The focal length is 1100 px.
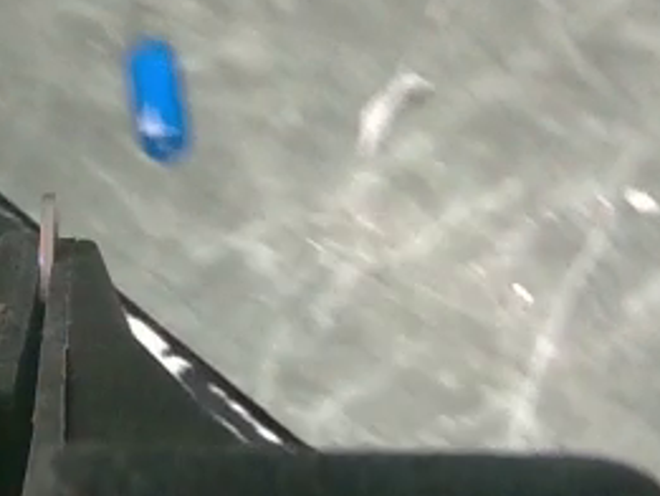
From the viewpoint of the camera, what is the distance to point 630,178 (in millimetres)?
354

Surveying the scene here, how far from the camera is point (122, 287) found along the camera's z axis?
0.444m

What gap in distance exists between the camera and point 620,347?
36.0 cm

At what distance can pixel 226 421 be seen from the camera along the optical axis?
0.425 meters

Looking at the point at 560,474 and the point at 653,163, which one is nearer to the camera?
the point at 560,474

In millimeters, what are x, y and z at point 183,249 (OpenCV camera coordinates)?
(-58, 1, 429)

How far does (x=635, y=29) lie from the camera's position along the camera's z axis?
349 millimetres

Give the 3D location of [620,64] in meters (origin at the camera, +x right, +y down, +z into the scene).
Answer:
(0.085, -0.056, 0.352)

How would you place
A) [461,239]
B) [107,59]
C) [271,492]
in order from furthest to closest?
[107,59]
[461,239]
[271,492]

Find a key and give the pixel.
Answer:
(44, 231)

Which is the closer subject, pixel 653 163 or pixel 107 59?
pixel 653 163

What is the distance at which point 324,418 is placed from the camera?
40.7 cm

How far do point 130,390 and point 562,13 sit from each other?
294 millimetres

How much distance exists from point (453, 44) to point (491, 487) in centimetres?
34.9

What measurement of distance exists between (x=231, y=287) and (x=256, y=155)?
5.1 cm

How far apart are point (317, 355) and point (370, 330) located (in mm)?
23

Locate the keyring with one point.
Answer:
(152, 99)

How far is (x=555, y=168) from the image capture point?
0.363 meters

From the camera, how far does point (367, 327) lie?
0.397m
